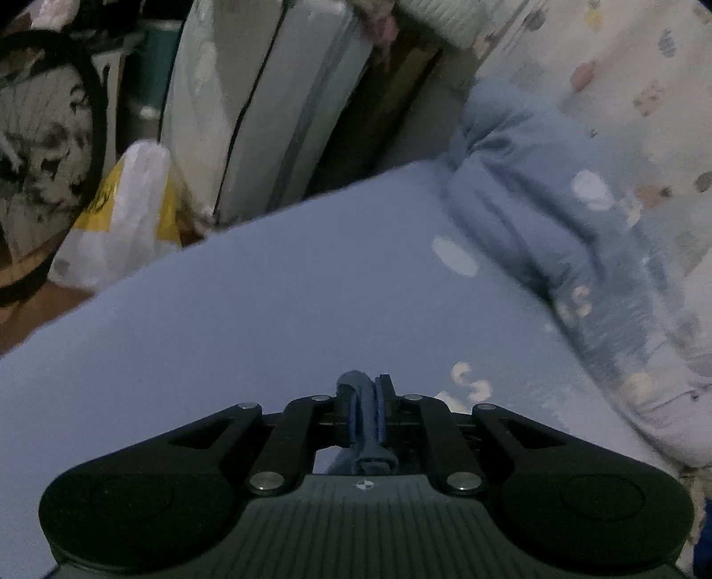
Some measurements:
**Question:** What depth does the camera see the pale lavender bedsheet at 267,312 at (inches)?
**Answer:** roughly 12.7 in

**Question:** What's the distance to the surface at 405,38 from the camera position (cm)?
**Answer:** roughly 66.6 cm

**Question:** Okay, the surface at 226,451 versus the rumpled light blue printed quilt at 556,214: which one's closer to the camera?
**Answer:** the surface at 226,451

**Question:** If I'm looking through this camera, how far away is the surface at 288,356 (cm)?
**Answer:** roughly 30.5 cm

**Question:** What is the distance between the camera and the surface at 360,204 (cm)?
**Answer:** roughly 53.2 cm

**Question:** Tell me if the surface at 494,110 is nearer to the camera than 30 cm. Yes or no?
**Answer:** no

